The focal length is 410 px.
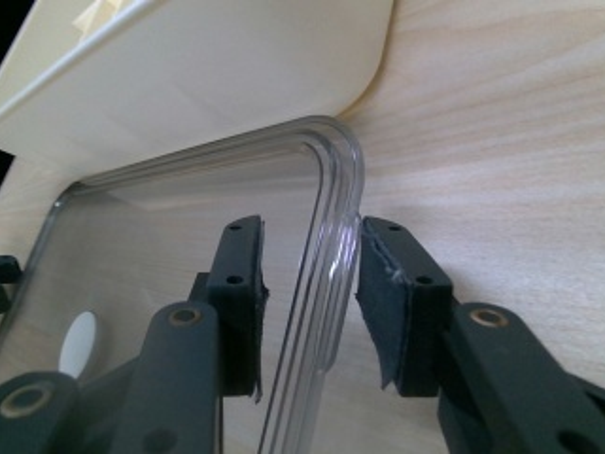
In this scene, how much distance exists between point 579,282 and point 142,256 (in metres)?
0.189

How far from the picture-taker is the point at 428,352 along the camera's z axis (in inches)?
2.99

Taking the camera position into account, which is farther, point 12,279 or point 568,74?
point 12,279

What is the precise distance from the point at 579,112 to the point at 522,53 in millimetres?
27

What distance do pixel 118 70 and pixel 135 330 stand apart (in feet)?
0.384

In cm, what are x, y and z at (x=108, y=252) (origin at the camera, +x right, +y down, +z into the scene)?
(-11.6, 1.5, 23.9)

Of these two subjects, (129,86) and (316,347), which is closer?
(316,347)

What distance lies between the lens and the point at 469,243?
11.1cm

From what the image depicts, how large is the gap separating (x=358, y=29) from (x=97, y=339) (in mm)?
193

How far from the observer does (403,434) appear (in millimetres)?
102

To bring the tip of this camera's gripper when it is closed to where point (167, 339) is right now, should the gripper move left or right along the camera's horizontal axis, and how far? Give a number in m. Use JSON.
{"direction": "left", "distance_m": 0.022}

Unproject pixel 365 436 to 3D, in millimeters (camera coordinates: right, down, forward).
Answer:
(16, 54, 107)

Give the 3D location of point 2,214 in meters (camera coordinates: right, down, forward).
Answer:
(-0.342, -0.014, 0.444)

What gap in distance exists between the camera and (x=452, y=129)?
0.127 metres

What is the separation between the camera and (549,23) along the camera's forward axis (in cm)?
12.1

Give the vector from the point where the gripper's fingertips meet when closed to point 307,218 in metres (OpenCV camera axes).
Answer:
(0.000, -0.009, 0.034)

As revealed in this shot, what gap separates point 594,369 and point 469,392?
0.040 metres

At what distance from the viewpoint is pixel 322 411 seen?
116 mm

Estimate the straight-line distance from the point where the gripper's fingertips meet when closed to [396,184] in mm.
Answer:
39

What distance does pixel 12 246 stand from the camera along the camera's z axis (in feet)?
1.227

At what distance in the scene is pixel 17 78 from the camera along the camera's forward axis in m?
0.296

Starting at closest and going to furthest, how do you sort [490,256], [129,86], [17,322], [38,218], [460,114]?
[490,256]
[460,114]
[129,86]
[17,322]
[38,218]

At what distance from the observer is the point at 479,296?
0.342 ft

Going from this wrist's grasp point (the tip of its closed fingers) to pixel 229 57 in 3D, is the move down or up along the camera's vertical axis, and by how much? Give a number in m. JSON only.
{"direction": "up", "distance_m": 0.060}

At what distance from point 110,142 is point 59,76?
0.198ft

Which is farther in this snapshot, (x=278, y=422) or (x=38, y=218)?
(x=38, y=218)

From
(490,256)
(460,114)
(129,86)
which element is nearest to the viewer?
(490,256)
